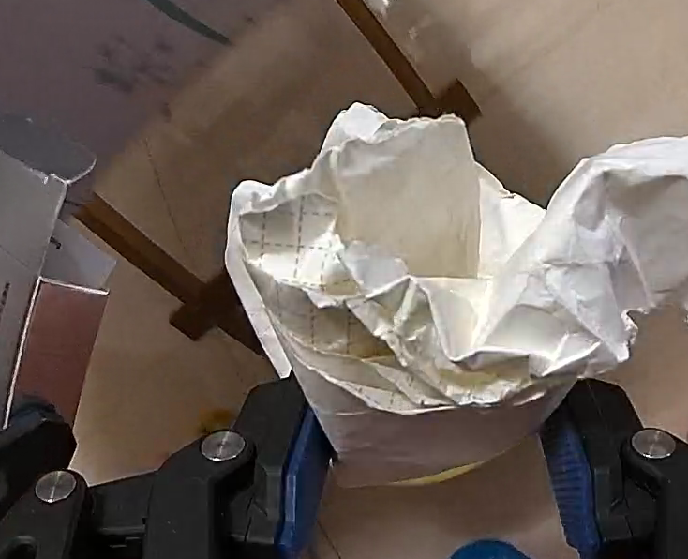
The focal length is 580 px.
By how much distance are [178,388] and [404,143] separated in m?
0.865

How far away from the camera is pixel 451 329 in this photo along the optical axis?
0.079 m

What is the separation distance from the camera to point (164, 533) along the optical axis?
73mm

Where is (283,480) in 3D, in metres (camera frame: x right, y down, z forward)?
(-0.010, 0.032, 0.088)

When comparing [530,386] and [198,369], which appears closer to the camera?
[530,386]

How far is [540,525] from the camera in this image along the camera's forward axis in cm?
61.8

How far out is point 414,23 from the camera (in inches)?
32.40

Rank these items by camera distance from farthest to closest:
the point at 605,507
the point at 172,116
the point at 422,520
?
1. the point at 172,116
2. the point at 422,520
3. the point at 605,507

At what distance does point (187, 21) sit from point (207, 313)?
525 millimetres

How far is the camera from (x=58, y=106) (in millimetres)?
212

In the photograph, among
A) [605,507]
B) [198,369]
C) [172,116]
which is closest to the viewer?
[605,507]

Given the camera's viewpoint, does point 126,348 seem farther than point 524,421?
Yes

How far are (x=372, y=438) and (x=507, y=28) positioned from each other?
80.3cm

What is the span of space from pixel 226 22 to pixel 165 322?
76.4 centimetres

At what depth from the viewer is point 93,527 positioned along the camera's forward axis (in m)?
0.077

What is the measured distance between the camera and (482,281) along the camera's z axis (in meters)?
0.083

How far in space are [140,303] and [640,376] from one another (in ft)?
2.572

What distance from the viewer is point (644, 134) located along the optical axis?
64.5 centimetres

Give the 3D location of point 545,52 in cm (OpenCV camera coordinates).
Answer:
(27.9, -31.6, 72.4)

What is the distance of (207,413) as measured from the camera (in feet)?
2.683

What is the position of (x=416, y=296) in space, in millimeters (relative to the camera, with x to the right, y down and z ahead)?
(10, 2, 80)

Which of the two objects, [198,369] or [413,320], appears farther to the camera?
[198,369]
